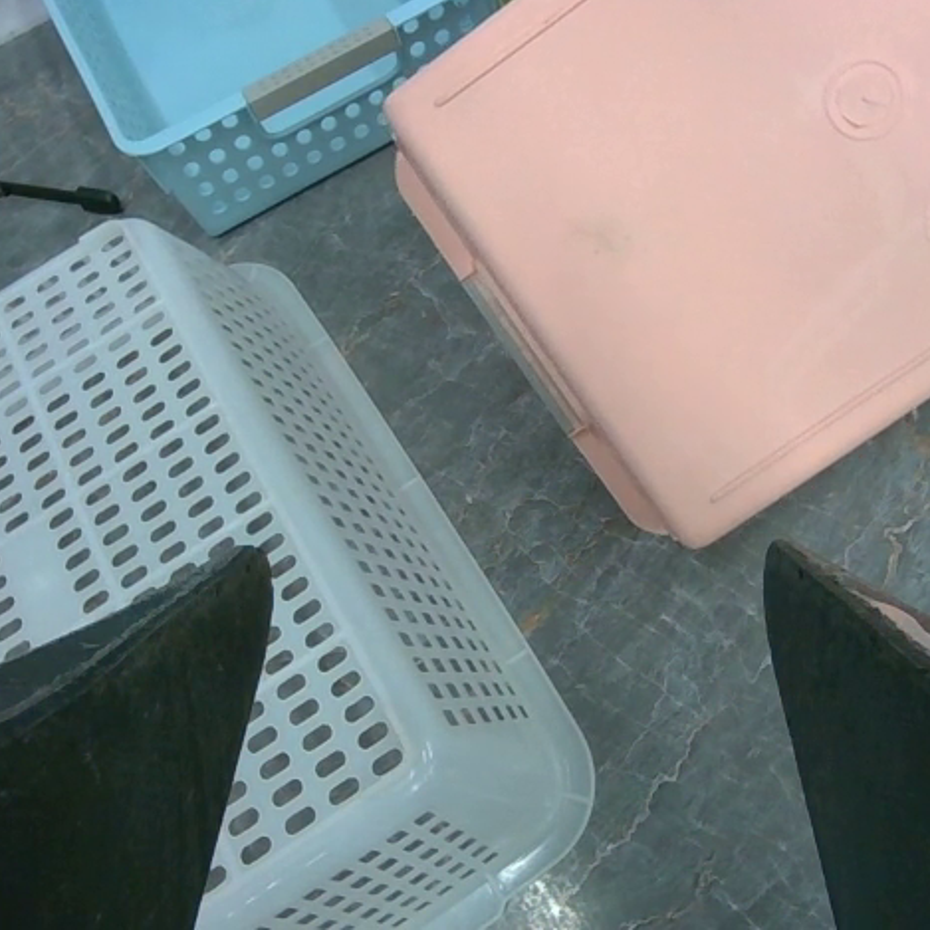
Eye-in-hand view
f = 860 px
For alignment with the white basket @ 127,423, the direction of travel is left.
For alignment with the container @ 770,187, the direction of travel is right.
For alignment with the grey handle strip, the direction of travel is left.
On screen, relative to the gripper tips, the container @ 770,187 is higher.
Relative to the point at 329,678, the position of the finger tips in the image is higher.
